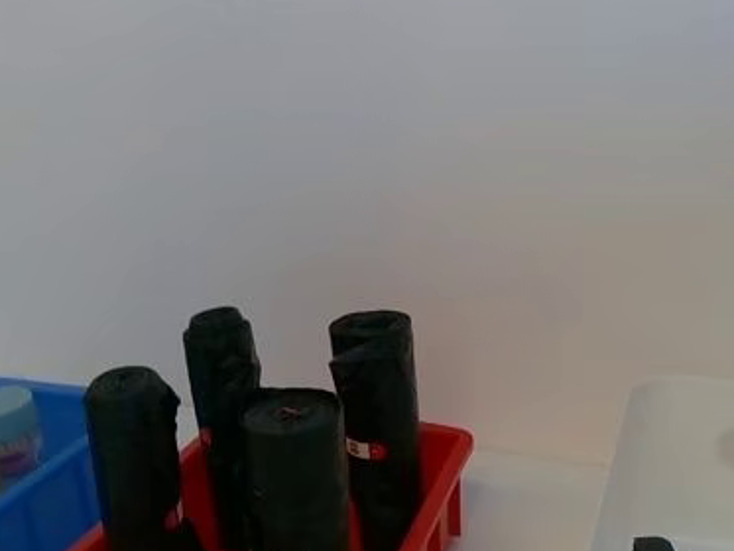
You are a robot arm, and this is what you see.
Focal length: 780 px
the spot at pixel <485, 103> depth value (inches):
20.8
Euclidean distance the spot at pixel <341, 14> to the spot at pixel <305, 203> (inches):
5.5
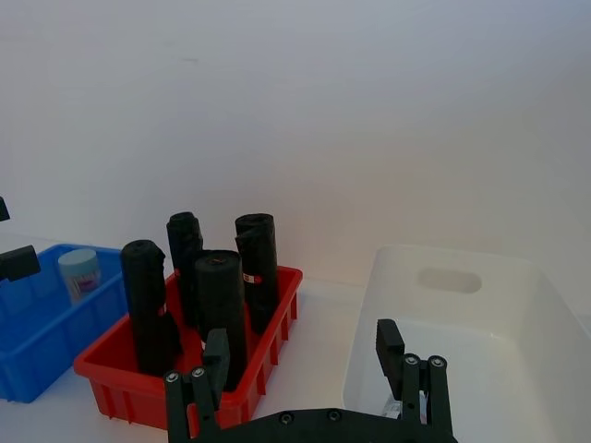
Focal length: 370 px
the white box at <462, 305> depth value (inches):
18.7
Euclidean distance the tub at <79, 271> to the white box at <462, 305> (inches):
20.8
